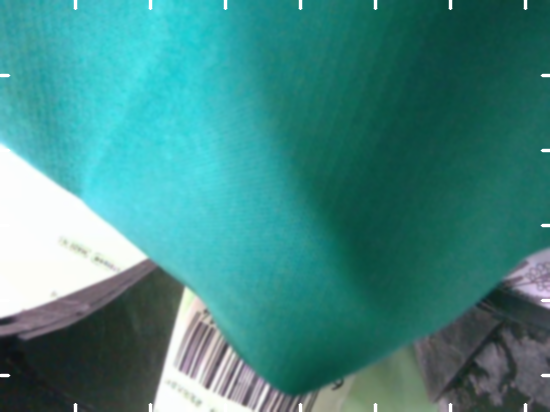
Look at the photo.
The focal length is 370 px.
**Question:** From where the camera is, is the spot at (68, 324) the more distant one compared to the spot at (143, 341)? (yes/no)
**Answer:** No.

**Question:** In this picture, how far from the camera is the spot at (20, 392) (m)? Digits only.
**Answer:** 0.063

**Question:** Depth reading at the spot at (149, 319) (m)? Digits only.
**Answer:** 0.115

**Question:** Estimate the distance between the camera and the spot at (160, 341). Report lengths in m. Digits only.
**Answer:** 0.123

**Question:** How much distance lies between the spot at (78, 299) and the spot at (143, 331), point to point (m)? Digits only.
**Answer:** 0.024

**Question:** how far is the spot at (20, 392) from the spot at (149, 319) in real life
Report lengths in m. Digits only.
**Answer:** 0.052

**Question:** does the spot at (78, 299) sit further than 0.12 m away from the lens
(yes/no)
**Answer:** No.

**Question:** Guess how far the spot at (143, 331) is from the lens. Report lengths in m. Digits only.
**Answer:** 0.110

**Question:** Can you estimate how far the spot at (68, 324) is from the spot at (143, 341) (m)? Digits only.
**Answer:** 0.039

